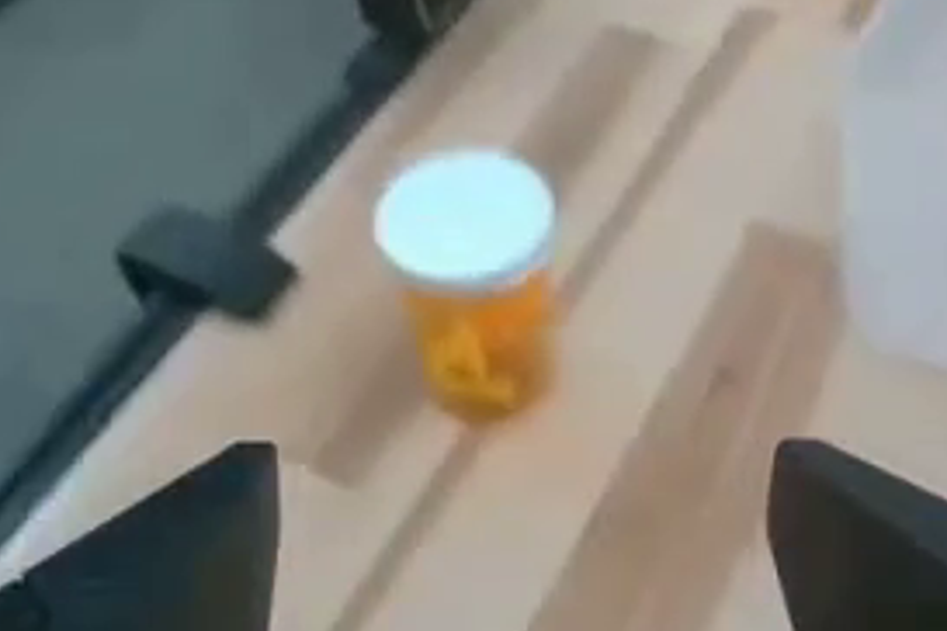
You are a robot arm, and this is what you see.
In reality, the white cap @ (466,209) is 44 millimeters wide.
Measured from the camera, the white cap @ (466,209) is 279 millimeters away.
